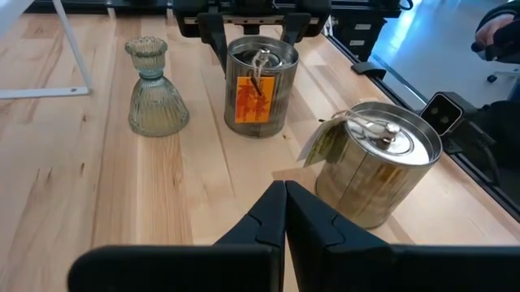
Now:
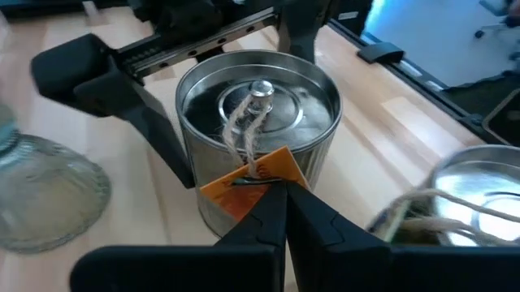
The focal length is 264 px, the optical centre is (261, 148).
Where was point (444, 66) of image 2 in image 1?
hidden
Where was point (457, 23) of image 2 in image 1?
[472, 66]
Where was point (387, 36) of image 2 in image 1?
[403, 69]
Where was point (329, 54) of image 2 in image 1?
[331, 65]
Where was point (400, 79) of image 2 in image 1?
[377, 87]
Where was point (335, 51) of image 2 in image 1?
[337, 64]
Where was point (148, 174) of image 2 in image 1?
[209, 113]
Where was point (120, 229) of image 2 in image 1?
[195, 135]
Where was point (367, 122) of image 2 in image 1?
[347, 107]
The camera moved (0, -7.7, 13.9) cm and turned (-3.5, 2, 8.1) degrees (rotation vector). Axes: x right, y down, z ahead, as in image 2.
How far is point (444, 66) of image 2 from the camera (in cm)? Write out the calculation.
In image 1: hidden, so can't triangulate
Depth ≈ 209.4 cm
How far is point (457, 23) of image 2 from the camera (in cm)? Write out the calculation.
In image 1: (472, 66)
Lens distortion: small
Without the rotation = (472, 66) rotated by (3.5, -2, -8.1) degrees = (448, 22)
Parallax in x = 448 − 457 = -9 px, too small to triangulate
Depth ≈ 265.4 cm
